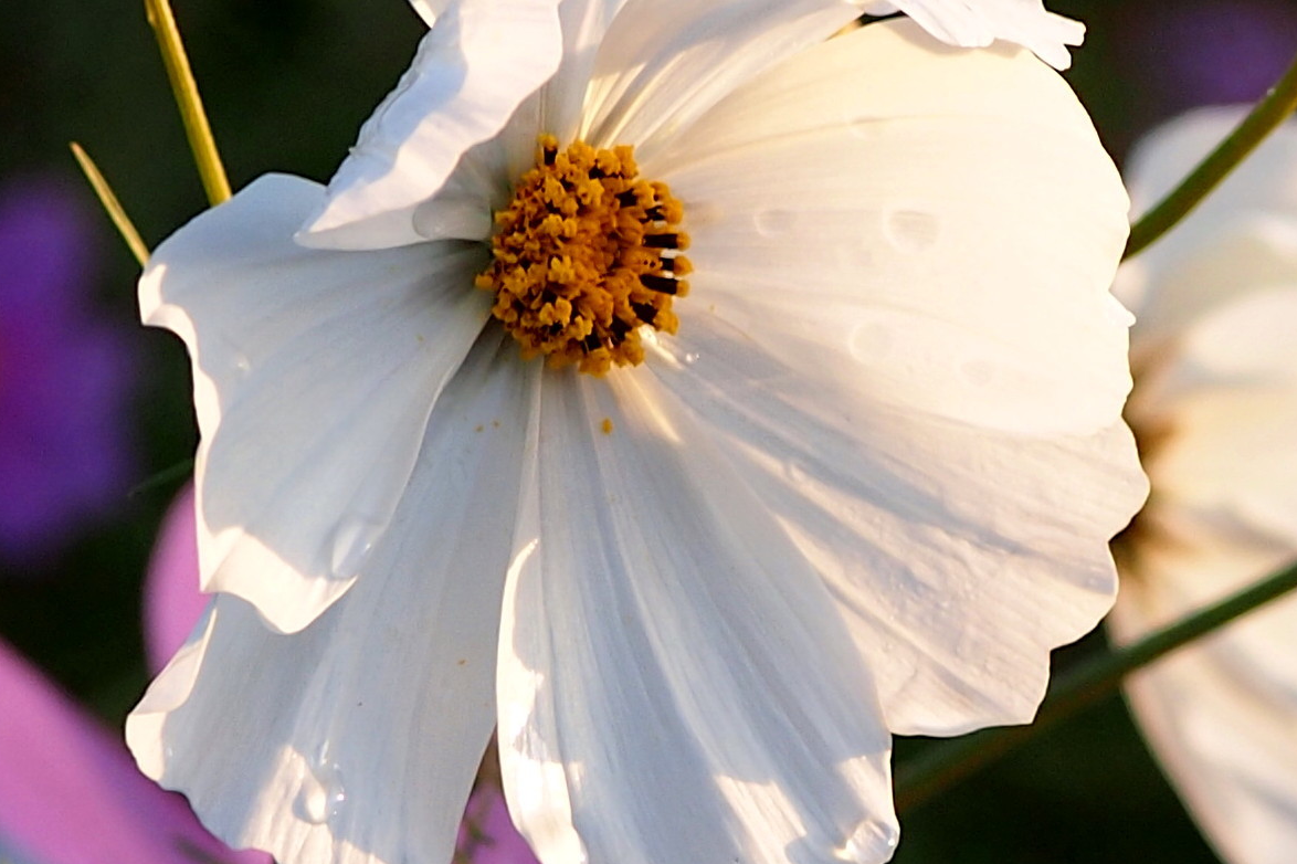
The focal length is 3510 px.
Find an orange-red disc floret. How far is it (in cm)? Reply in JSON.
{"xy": [588, 259], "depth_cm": 22.0}
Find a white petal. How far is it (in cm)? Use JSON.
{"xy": [676, 678], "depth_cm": 22.0}
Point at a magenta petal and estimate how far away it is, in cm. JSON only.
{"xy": [77, 799], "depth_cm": 28.8}
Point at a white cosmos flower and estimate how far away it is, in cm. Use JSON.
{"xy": [692, 424], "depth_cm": 22.7}
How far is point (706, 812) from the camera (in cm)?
21.5
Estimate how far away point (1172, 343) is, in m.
0.303
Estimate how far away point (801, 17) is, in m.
0.213
